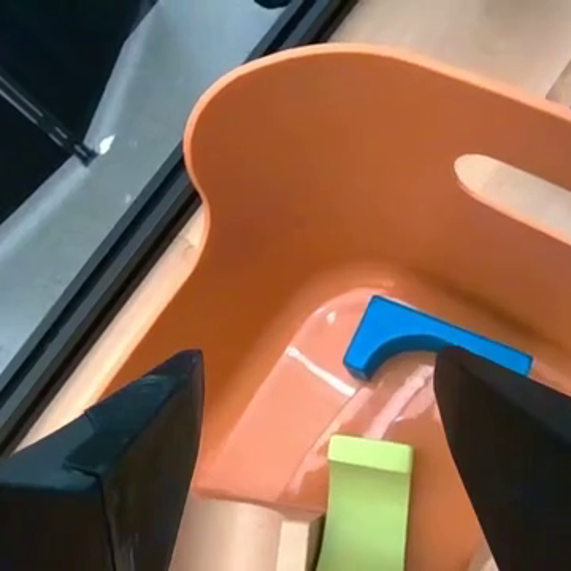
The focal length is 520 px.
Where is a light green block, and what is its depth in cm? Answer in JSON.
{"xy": [370, 462], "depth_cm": 17.3}
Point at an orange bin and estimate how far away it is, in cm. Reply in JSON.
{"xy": [332, 132], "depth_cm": 14.9}
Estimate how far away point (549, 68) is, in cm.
23.8
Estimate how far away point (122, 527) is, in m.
0.07
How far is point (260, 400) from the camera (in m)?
0.22
